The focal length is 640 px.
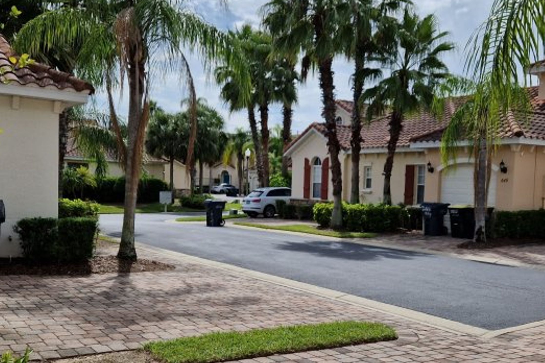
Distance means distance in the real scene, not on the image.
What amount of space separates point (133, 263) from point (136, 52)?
421 cm

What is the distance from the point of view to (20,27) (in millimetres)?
16821

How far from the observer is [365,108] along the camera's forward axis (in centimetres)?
2876

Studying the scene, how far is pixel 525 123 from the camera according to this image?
21.9 meters

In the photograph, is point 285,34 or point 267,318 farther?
point 285,34

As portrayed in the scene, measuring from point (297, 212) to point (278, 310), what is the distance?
905 inches

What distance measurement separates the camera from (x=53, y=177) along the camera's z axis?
42.4 feet

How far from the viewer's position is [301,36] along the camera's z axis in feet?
76.3

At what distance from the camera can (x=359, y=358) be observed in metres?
6.45

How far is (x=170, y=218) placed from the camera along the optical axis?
3173cm

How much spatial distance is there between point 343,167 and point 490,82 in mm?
26389

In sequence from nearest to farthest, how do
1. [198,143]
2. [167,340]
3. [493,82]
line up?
[493,82]
[167,340]
[198,143]

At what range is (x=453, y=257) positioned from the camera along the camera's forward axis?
16415mm

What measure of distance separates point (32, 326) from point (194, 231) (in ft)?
52.0

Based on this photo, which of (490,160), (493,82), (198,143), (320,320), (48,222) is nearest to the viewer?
(493,82)

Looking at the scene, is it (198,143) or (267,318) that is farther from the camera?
(198,143)

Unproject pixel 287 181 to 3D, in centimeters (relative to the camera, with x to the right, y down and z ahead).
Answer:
(117, 0, 4947)

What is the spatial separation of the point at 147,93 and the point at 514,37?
30.2 ft

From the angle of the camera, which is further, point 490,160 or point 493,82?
point 490,160

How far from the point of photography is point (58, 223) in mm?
12369

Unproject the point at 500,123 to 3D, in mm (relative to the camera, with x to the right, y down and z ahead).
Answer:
(2795, -706, 7768)

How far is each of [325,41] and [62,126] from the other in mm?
9463

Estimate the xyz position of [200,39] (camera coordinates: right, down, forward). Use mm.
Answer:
(-1391, -2765, 12696)
